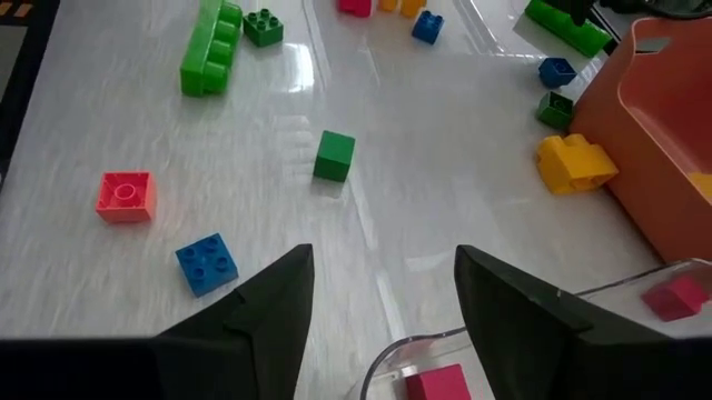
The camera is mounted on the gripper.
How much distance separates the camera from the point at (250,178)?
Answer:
313 mm or so.
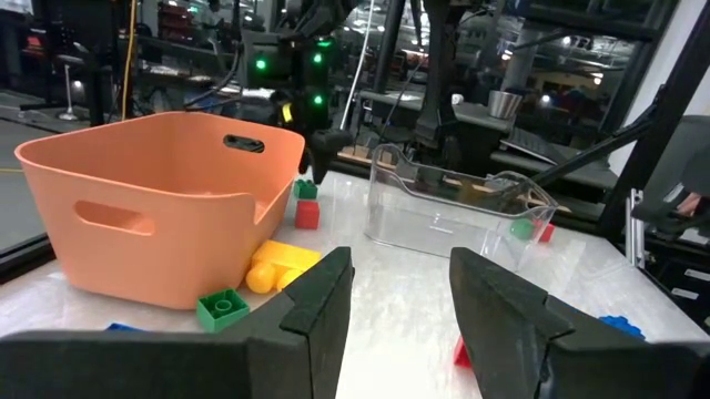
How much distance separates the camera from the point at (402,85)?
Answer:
1150 mm or so.
